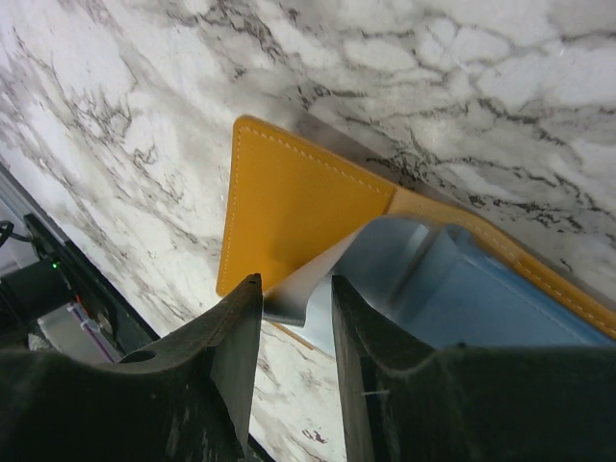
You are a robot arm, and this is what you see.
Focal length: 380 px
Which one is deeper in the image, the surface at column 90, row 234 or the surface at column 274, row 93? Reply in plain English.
Measured from the camera, the farther of the surface at column 274, row 93 and the surface at column 90, row 234 is the surface at column 90, row 234.
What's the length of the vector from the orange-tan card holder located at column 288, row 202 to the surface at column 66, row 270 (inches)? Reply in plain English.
The real-world distance between the orange-tan card holder located at column 288, row 202 and the surface at column 66, row 270 is approximately 16.7 inches.
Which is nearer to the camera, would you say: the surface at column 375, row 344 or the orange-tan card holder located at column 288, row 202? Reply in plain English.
Of the surface at column 375, row 344 and the orange-tan card holder located at column 288, row 202, the one in front from the camera's view is the surface at column 375, row 344.
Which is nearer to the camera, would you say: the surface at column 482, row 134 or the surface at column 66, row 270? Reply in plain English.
Between the surface at column 482, row 134 and the surface at column 66, row 270, the one that comes first in depth is the surface at column 482, row 134.
